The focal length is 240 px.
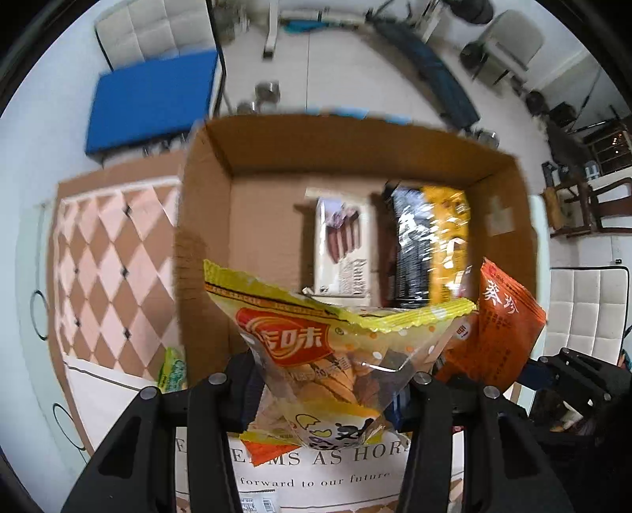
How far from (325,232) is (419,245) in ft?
0.311

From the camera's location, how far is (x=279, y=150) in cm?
20.9

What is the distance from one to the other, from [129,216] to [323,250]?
0.250 m

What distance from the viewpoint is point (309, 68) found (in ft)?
3.394

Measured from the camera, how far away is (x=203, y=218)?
18.5cm

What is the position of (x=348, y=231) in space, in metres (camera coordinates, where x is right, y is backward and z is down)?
(0.030, -0.227, -0.037)

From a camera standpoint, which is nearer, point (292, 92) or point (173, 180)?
point (173, 180)

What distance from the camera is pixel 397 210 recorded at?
0.746 feet

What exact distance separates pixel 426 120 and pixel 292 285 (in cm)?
137.4

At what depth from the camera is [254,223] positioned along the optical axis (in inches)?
9.74

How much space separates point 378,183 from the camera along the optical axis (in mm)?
266

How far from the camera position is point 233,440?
0.243 metres

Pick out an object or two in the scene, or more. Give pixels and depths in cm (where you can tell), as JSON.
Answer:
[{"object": "open brown cardboard box", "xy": [205, 205], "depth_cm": 18.7}, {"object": "clear window", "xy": [385, 375]}, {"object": "white wafer packet", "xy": [342, 245], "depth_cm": 22.6}, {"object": "diamond-patterned tablecloth", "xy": [106, 253]}, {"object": "black-and-yellow foil packet", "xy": [433, 245], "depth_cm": 22.6}]

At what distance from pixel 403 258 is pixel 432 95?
1557 millimetres

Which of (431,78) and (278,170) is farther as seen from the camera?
(431,78)

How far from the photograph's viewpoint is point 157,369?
0.234 meters

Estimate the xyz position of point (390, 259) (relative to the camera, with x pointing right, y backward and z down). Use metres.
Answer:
(0.076, -0.242, -0.012)
